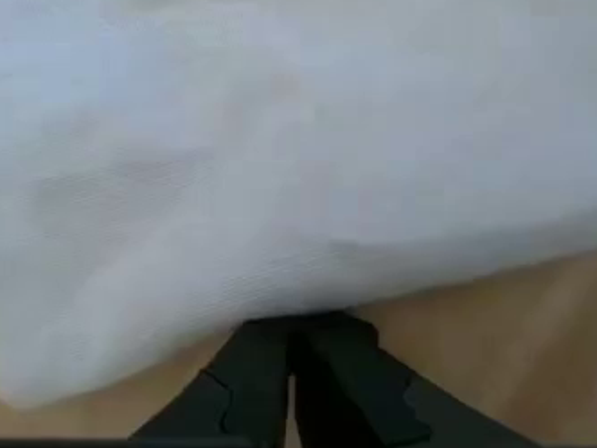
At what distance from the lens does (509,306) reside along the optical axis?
0.351 ft

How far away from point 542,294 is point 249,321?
5.1 cm

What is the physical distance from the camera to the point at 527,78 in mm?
105

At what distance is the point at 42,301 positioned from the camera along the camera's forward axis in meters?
0.109

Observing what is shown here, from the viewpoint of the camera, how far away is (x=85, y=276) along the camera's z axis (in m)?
0.109

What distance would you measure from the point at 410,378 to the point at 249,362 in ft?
0.069

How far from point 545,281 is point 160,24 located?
85 mm

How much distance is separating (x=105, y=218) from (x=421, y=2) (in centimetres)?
7.0

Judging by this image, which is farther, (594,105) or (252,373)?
(594,105)

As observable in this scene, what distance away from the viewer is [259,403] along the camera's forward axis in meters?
0.067

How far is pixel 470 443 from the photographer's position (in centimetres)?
6.1

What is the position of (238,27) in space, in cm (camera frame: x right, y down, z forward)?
(-1.2, -3.7, 11.0)

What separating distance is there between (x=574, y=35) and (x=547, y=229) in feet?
0.109

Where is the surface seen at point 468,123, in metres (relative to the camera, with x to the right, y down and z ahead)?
(0.028, -0.017, 0.104)

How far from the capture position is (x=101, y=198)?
10.8 centimetres

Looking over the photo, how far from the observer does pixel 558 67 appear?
0.343ft

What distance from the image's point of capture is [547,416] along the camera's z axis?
0.340 feet

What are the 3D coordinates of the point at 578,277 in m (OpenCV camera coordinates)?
(0.047, 0.009, 0.106)

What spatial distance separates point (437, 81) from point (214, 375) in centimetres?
6.4

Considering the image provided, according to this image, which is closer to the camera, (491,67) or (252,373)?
(252,373)

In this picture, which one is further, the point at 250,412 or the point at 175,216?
the point at 175,216
